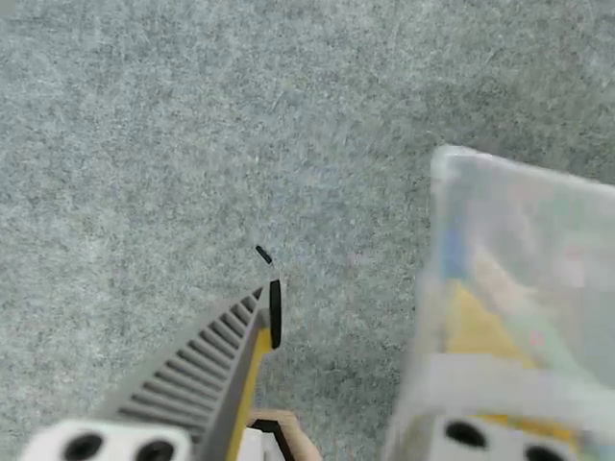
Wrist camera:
Operator: Which is nearest the camera out of the surface at column 143, row 165 and the surface at column 159, row 411? Answer in a sentence.
Robot: The surface at column 159, row 411 is the nearer one.
Operator: Estimate the camera's range to the surface at column 380, row 277. Roughly is fine. Tell me briefly.
Robot: Looks like 27 cm.
Operator: Camera-to-surface at column 329, row 144 range? Roughly is fine. Tell me briefly.
Robot: 25 cm.
